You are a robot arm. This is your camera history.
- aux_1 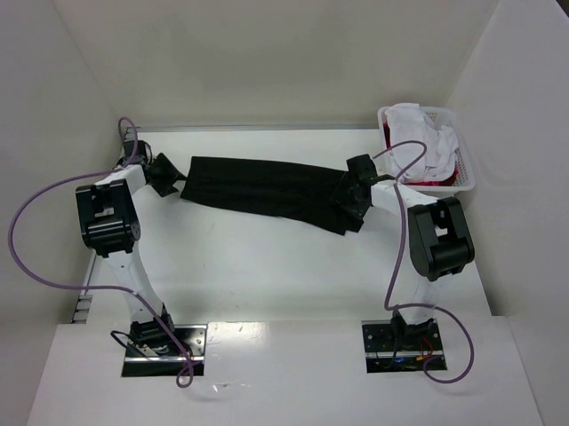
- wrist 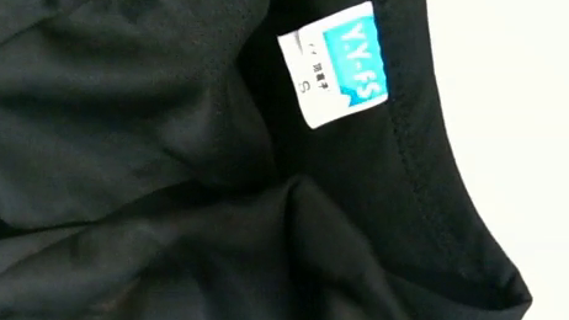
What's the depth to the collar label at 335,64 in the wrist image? 12.9 centimetres.
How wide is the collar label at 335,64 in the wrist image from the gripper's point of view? 2.5 centimetres.
